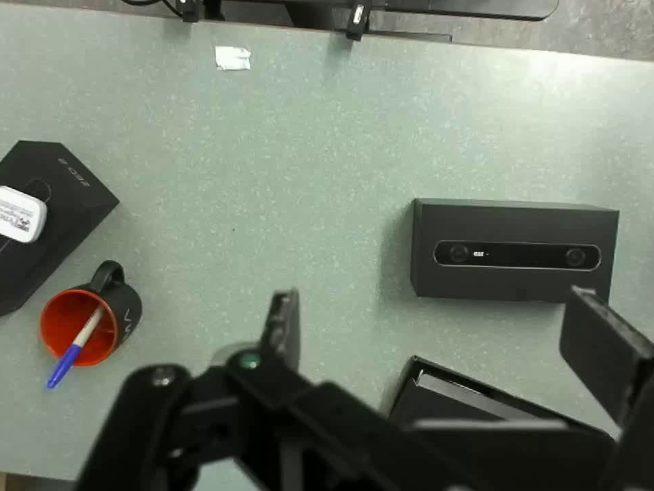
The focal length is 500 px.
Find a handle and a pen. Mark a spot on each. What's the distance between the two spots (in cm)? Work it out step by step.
Handle: pixel (110, 271), depth ≈ 56.4 cm
Pen: pixel (71, 353), depth ≈ 55.2 cm
Gap in the image plane ≈ 9.7 cm
Depth gap = 56.4 − 55.2 = 1.2 cm
Distance = √(gap in the image plane² + depth gap²) = √(9.7² + 1.2²) = 9.8 cm
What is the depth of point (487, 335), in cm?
61.4
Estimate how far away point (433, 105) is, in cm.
57.3
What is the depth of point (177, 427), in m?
0.096
